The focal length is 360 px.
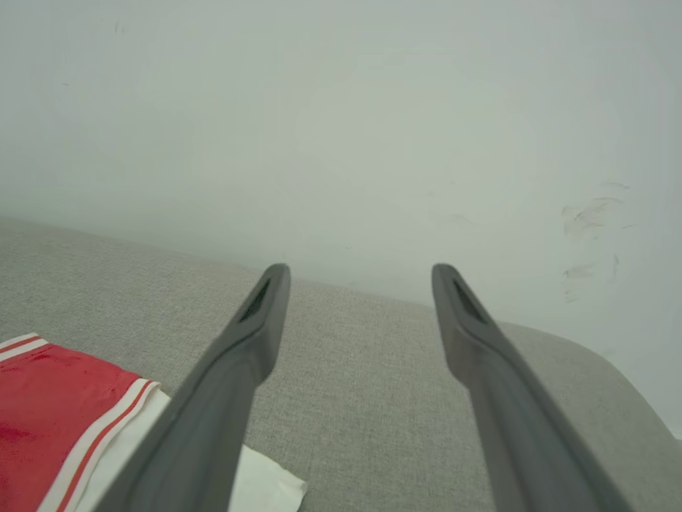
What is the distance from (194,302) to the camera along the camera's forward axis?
0.35 m

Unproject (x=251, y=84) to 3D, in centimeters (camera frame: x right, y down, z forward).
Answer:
(-12.9, -24.8, 51.7)

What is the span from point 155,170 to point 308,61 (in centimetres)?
30.6

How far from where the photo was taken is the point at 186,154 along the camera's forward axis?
57.3 cm

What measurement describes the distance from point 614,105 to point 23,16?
867 millimetres

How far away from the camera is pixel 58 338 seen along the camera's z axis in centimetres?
28.3

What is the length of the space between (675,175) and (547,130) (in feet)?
0.66

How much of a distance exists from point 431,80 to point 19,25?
2.062ft

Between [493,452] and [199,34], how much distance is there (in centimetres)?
60.2

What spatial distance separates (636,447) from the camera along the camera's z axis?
0.915 feet

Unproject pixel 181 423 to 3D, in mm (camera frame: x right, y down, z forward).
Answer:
(-29, 30, 65)

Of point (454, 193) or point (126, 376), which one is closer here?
point (126, 376)

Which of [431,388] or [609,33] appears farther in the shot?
[609,33]

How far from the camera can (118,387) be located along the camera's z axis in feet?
0.81

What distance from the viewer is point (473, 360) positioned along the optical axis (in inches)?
2.98

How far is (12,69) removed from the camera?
562 mm

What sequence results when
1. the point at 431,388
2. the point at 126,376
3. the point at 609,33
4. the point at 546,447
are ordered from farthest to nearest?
the point at 609,33
the point at 431,388
the point at 126,376
the point at 546,447

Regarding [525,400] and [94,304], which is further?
[94,304]

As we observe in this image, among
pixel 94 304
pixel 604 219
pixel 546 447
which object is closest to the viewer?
pixel 546 447

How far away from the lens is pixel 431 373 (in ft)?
1.04

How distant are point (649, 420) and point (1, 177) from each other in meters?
1.02

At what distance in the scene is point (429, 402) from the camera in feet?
0.93

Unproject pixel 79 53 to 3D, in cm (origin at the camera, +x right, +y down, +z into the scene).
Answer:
(-39.5, -30.6, 53.7)
